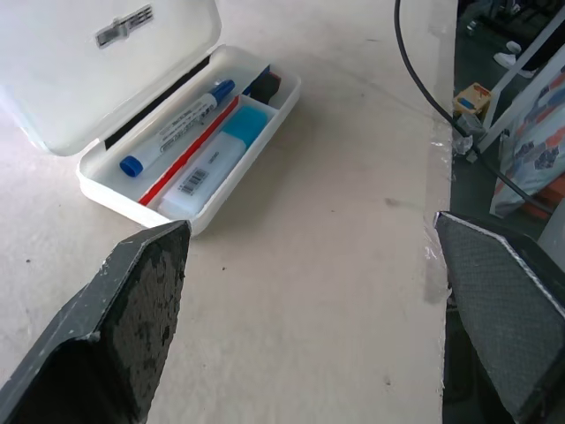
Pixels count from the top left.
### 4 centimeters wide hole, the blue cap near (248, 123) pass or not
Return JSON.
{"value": true}

